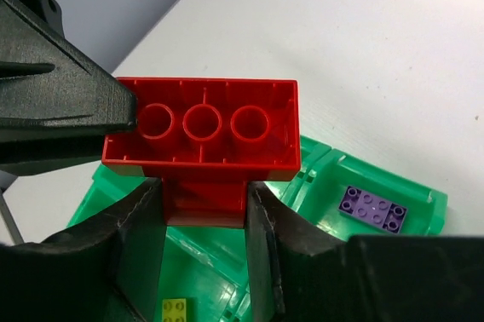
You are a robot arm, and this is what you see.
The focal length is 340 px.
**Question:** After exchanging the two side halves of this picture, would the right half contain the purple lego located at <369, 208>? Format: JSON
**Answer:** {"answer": "no"}

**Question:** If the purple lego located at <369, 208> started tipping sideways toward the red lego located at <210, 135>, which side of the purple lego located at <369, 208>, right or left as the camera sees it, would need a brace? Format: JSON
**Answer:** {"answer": "left"}

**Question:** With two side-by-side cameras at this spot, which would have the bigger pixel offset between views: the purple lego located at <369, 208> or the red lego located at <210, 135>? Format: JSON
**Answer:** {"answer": "the red lego"}

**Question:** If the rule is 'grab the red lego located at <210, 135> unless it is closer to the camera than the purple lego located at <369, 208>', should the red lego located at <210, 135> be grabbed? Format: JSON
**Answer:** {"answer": "no"}

